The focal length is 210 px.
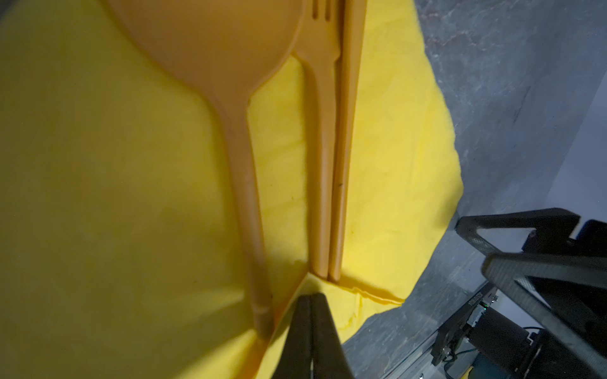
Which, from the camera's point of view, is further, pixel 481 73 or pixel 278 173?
pixel 481 73

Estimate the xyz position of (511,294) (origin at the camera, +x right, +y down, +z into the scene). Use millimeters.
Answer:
(125, 62, 131)

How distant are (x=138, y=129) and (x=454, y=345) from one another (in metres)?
0.418

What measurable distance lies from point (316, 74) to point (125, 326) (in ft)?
0.299

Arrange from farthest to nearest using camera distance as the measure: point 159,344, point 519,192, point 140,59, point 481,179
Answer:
point 519,192, point 481,179, point 159,344, point 140,59

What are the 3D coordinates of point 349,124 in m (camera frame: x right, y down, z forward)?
(0.016, -0.022, 0.079)

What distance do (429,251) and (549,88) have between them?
207 mm

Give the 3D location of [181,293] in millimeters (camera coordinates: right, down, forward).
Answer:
(-40, 32, 68)

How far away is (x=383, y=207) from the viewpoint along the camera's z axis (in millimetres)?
112

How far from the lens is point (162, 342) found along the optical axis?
0.228 ft

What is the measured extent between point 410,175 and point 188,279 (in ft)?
0.366

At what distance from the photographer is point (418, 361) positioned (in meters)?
0.270

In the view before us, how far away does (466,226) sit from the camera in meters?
0.187

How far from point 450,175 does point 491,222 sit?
0.072 metres

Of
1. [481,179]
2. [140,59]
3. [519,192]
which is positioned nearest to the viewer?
[140,59]

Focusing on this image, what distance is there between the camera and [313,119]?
7.4 centimetres

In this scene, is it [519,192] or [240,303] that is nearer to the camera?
[240,303]

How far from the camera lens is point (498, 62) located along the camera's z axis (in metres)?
0.140

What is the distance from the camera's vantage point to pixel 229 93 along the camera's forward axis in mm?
55

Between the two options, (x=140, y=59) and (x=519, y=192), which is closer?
(x=140, y=59)

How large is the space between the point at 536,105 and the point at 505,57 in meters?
0.111

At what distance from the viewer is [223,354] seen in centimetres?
8.5

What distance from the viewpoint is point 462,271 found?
0.249m
